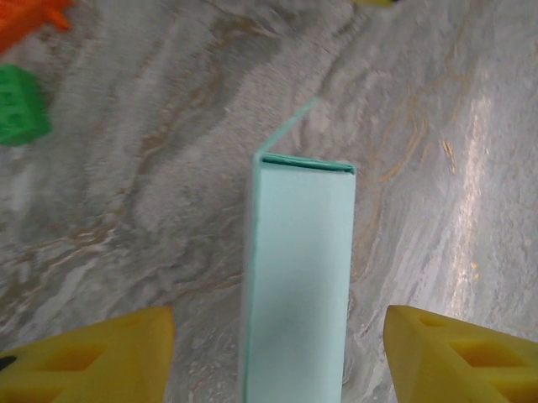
**Question:** Still short of the green brick after the jaws advance 20cm straight ahead?
**Answer:** No.

**Question:** Tell me how to nudge the arm so it's aiming right at the green brick. Use a full sentence.
**Answer:** Centering the claw on the green brick means moving it 17.4cm left and 2.4cm up.

